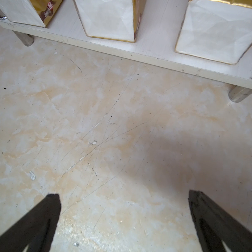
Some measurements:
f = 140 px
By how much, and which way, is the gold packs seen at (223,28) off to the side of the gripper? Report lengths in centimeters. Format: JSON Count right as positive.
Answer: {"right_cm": 11.4}
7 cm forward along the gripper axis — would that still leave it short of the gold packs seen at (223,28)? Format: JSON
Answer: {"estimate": true}
